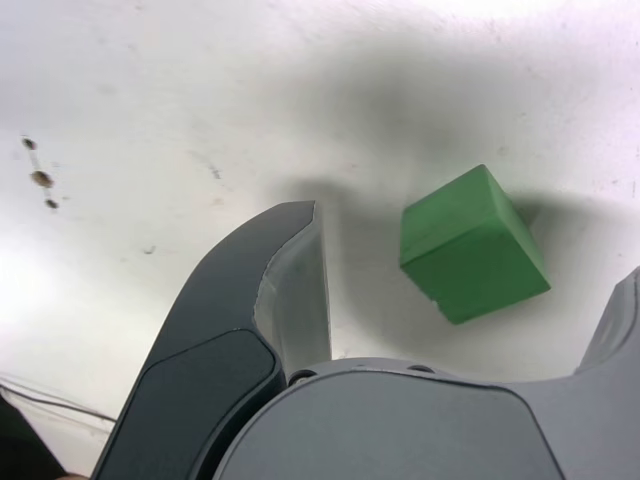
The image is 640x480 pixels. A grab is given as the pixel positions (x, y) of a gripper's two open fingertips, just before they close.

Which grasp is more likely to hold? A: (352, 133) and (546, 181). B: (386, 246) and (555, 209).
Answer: B

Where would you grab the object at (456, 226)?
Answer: [[374, 228], [566, 239]]

